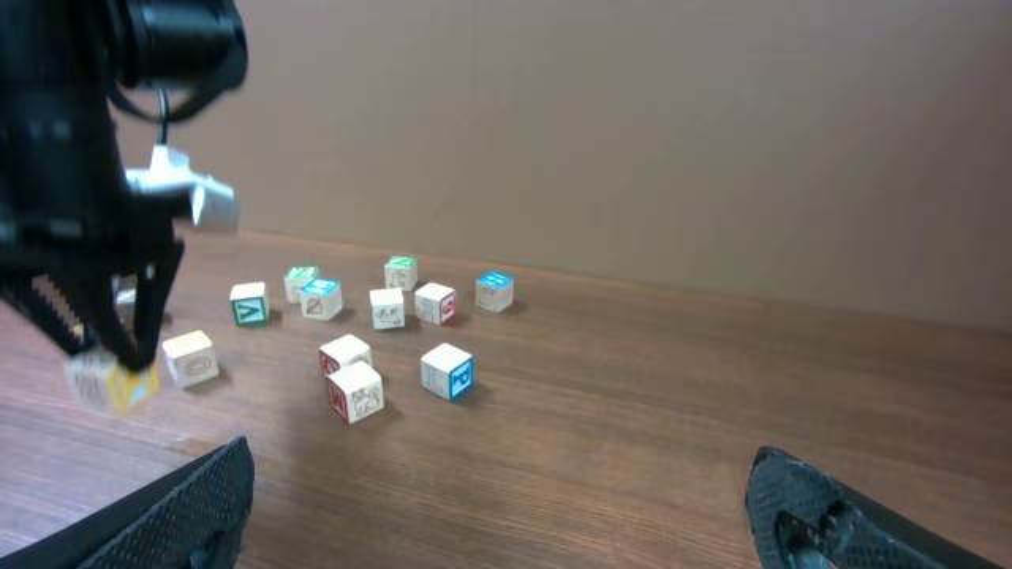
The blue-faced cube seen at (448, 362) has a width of 4.5 cm.
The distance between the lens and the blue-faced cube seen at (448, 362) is 39.9 cm.
